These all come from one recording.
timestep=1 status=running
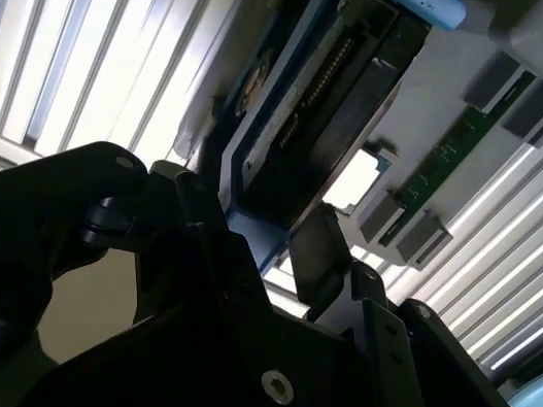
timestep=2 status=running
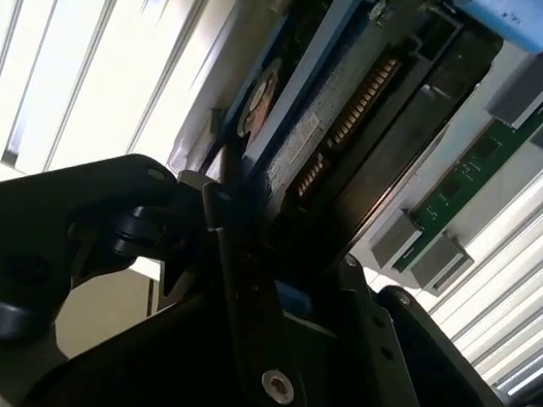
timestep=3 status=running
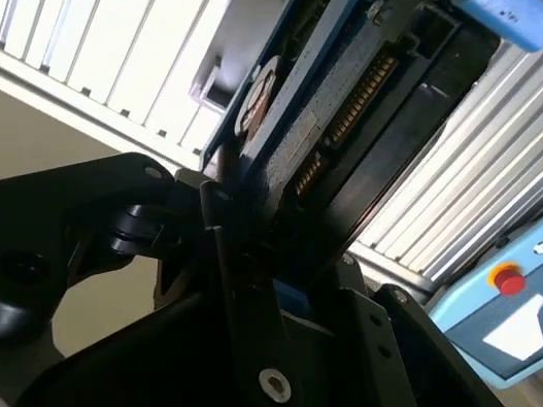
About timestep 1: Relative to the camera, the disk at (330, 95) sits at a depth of eleven centimetres.
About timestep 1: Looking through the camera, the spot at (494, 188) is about thirty centimetres away.
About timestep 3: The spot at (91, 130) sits forty centimetres from the camera.
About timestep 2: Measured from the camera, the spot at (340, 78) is eleven centimetres away.
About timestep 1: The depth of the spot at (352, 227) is thirty centimetres.
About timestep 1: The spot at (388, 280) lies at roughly thirty-four centimetres from the camera.
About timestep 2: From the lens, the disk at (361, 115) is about ten centimetres away.
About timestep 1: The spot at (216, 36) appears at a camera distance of twenty-four centimetres.
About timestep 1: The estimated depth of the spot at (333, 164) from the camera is twelve centimetres.
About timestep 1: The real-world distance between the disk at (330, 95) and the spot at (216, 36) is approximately sixteen centimetres.
